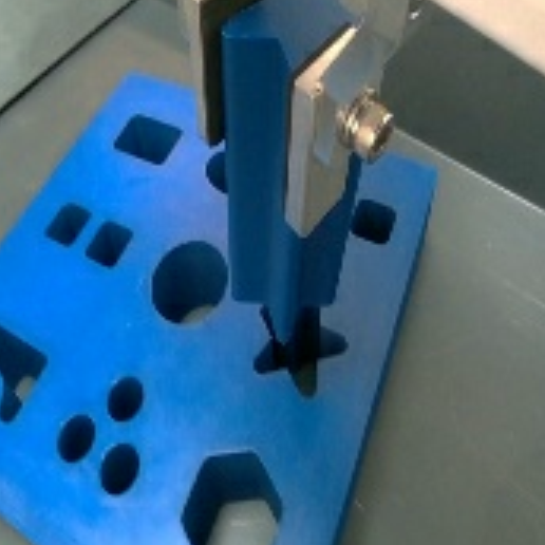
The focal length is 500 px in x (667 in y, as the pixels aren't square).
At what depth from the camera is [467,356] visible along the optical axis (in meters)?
0.293

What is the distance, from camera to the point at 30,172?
0.394 metres

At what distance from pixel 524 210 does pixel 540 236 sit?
0.018 m

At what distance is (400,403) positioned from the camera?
0.927 feet

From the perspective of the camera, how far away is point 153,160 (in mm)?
359

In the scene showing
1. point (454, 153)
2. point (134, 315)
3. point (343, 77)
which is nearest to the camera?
point (343, 77)

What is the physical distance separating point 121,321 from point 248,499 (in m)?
0.097

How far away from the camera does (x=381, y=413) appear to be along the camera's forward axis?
281 mm

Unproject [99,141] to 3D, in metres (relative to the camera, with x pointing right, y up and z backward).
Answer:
(-0.118, 0.068, -0.330)

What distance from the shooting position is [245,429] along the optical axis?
0.229 m

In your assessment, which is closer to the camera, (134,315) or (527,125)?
(134,315)

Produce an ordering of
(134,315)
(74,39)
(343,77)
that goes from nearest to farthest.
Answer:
1. (343,77)
2. (134,315)
3. (74,39)

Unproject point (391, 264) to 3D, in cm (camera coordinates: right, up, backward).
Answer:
(6.3, 0.3, -26.6)

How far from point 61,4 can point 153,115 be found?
207mm

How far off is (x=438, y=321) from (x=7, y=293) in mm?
254

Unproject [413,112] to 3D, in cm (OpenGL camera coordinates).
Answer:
(10.4, 9.0, -37.1)

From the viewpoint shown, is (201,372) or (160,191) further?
(160,191)

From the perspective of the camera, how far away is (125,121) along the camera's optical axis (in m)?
0.338

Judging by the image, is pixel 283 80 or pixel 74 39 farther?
pixel 74 39

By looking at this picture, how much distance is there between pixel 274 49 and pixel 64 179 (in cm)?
23.1

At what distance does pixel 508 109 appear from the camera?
0.325 metres

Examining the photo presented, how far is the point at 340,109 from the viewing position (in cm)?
11.3

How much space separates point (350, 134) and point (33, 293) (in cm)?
22.5
